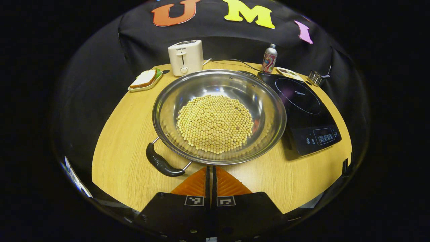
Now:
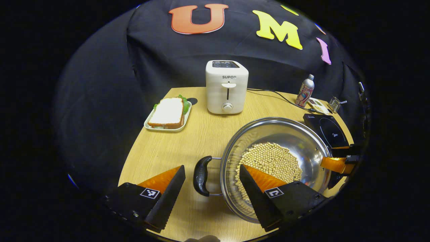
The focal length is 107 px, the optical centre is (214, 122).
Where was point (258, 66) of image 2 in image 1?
[228, 43]
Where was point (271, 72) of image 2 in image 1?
[240, 47]
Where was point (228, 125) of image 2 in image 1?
hidden
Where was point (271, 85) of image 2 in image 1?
[242, 58]
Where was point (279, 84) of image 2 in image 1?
[250, 57]
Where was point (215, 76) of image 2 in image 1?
[172, 50]
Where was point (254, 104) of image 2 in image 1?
hidden
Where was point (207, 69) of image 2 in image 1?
[170, 47]
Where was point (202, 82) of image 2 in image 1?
hidden
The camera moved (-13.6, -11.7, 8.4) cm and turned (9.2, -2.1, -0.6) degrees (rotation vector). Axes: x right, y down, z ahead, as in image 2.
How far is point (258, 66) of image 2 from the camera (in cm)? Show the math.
Same point in image 1: (228, 43)
Lens distortion: too large to triangulate
Depth ≈ 45.6 cm
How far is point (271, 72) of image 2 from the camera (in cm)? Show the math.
Same point in image 1: (240, 47)
Lens distortion: too large to triangulate
Depth ≈ 47.1 cm
